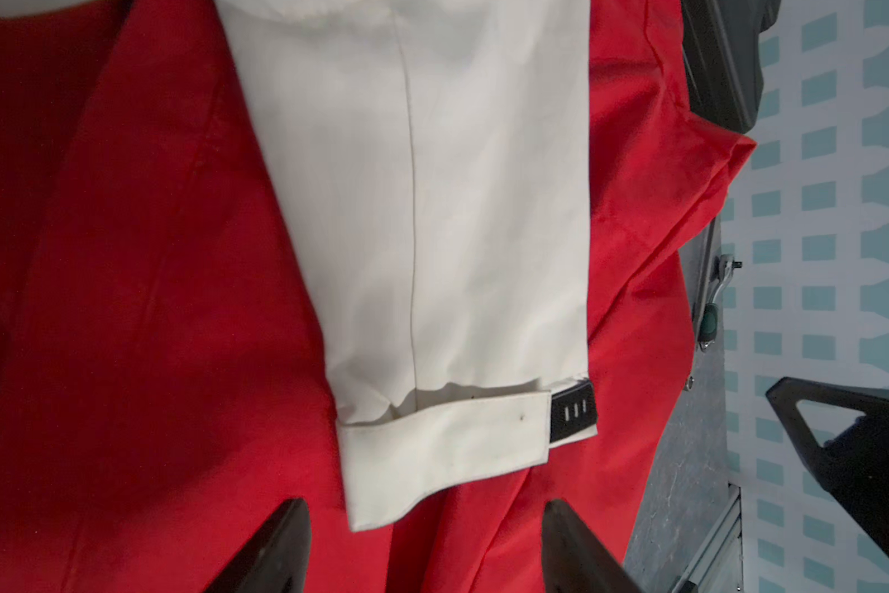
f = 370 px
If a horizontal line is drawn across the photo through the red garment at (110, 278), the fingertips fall below it.
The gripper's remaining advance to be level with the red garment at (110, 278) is 2.7 cm.
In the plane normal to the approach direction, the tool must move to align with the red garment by 8.0 cm to the left and 5.1 cm up.
